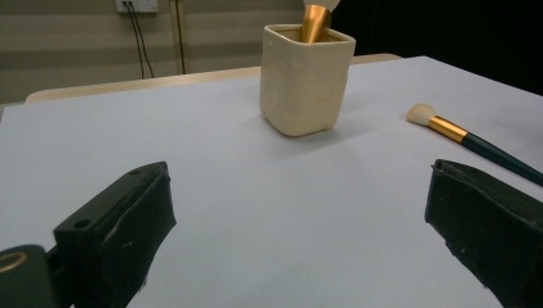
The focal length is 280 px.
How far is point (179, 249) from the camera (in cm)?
19.7
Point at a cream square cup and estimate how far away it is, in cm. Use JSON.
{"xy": [306, 78], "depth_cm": 27.9}
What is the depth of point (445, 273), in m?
0.20
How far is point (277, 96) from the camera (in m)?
0.31
